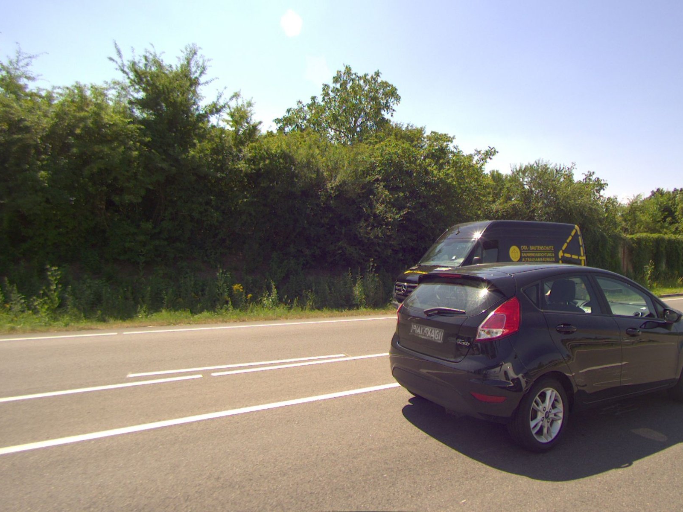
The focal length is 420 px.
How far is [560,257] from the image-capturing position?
447 inches

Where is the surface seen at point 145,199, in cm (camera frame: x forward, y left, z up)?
(1619, 724, 203)

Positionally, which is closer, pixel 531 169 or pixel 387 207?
pixel 387 207

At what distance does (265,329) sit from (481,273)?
251 inches

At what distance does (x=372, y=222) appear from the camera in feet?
58.1

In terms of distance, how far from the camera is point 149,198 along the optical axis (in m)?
16.6

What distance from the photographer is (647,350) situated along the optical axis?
415 cm

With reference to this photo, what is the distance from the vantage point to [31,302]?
1129cm

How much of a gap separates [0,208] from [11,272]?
5.86 feet

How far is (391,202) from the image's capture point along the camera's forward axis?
18.0 metres

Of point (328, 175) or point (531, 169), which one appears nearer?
point (328, 175)

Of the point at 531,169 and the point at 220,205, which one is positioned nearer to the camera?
the point at 220,205

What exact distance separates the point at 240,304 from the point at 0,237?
7.18 meters

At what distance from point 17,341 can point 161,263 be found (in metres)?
7.15

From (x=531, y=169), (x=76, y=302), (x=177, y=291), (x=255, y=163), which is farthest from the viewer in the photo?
(x=531, y=169)

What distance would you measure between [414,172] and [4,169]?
14.0 metres

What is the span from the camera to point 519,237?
10914mm

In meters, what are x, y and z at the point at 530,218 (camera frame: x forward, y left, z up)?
(21.77, -10.11, 1.93)

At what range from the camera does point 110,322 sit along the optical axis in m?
9.60

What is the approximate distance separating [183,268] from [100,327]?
5.43 meters

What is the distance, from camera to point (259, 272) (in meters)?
15.6

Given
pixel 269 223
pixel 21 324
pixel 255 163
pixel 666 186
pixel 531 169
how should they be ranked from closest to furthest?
1. pixel 21 324
2. pixel 255 163
3. pixel 269 223
4. pixel 531 169
5. pixel 666 186

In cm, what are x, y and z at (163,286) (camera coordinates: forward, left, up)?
(1371, 561, -94)
